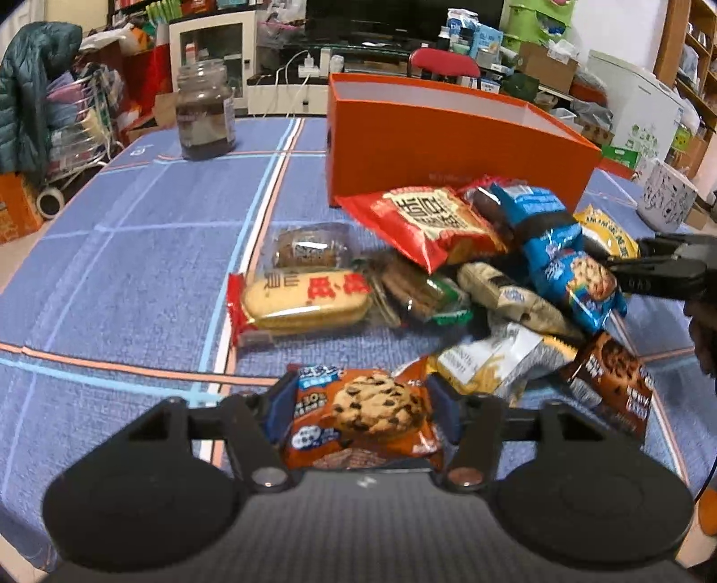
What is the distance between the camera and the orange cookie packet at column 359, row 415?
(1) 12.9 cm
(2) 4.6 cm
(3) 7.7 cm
(1)
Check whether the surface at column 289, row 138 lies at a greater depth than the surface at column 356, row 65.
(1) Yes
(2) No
(2)
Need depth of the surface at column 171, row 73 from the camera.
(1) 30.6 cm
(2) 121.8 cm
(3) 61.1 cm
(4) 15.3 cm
(2)
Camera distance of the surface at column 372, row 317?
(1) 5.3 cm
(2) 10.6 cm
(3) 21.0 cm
(3)
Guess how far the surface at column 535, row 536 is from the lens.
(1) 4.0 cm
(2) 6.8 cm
(1)
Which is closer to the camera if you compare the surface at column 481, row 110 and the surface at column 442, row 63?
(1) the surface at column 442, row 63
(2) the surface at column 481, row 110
(2)
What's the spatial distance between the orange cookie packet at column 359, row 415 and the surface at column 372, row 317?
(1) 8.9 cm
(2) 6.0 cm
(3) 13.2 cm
(1)
